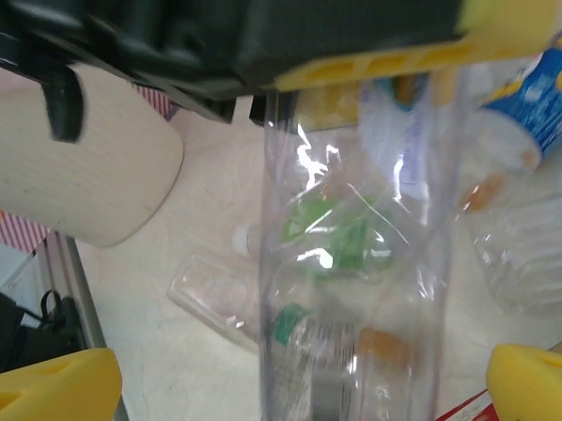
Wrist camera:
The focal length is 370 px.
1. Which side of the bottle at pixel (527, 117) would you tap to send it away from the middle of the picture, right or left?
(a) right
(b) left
(b)
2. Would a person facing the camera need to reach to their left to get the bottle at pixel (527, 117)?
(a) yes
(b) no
(a)
